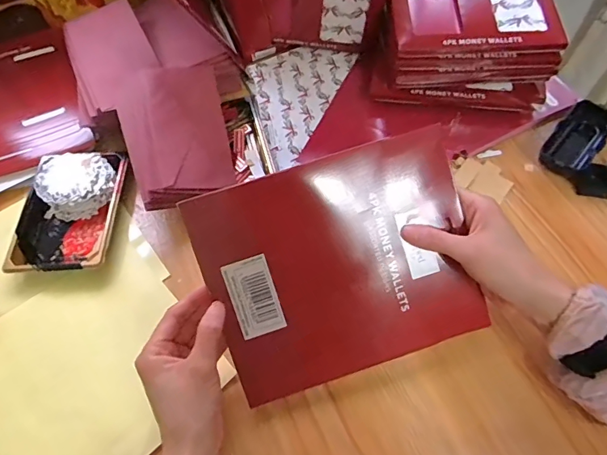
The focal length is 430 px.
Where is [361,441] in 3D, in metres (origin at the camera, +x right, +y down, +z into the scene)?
(0.052, 0.191, 0.385)

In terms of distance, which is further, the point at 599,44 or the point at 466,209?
the point at 599,44

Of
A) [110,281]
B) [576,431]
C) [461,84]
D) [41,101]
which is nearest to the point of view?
[576,431]

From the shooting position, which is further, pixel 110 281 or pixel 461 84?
pixel 461 84

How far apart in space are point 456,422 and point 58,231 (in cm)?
48.6

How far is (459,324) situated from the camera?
15.67 inches

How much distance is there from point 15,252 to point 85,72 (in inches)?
9.15

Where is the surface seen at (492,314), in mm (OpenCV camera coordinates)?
(191, 88, 436)

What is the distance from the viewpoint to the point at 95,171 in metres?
0.53

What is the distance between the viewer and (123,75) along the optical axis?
54.0cm

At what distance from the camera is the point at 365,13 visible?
565mm

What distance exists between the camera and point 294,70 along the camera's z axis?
624 mm

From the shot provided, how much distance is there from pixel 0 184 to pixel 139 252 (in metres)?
0.21

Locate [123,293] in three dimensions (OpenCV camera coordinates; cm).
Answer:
(-19.8, 7.3, 47.7)

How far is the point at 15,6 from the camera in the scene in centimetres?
69.2

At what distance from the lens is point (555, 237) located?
18.50 inches

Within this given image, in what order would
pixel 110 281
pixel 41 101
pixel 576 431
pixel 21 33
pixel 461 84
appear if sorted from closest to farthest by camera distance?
pixel 576 431 → pixel 110 281 → pixel 461 84 → pixel 41 101 → pixel 21 33

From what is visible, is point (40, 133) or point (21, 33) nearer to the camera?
point (40, 133)

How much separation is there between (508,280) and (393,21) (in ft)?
1.17

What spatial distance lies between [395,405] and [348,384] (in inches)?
1.83

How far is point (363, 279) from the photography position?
394 millimetres

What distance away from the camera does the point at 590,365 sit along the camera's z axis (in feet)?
1.15

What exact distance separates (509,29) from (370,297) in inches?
14.28
